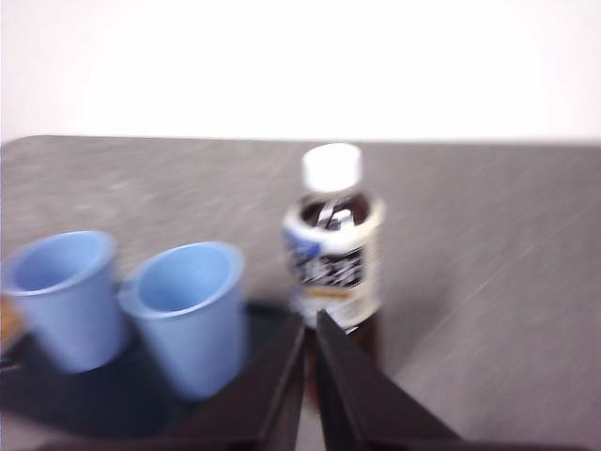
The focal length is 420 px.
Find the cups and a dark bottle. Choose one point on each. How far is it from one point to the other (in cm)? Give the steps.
Cups: at (65, 296), depth ≈ 33.5 cm
Dark bottle: at (333, 248), depth ≈ 24.5 cm
Difference in the image plane ≈ 21.0 cm
Depth difference = 33.5 - 24.5 = 9.0 cm
Total distance = √(difference in the image plane² + depth difference²) = √(21.0² + 9.0²) = 22.8 cm
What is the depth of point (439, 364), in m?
0.363
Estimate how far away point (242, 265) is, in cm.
50.0
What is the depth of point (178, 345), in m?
0.309
